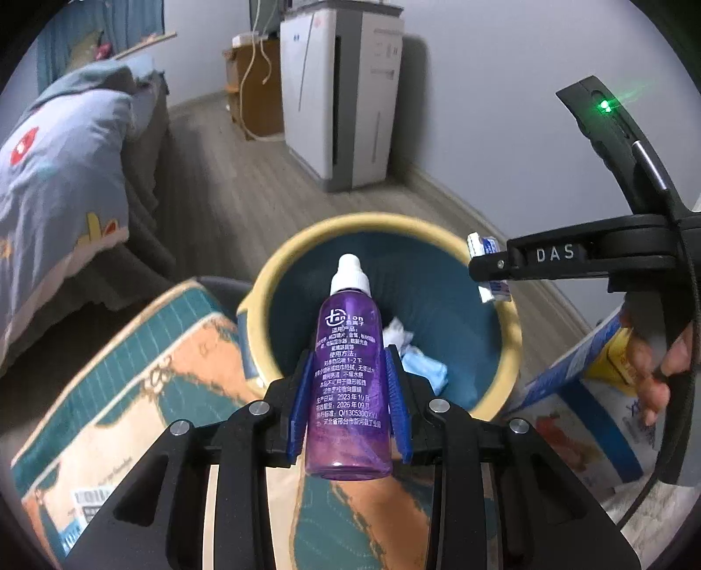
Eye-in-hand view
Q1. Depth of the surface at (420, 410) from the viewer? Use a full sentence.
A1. In this image, the depth of the surface at (420, 410) is roughly 7.8 centimetres.

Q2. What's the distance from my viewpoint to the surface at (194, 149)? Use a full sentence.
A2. The depth of the surface at (194, 149) is 106.2 centimetres.

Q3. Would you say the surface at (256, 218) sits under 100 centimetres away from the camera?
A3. Yes

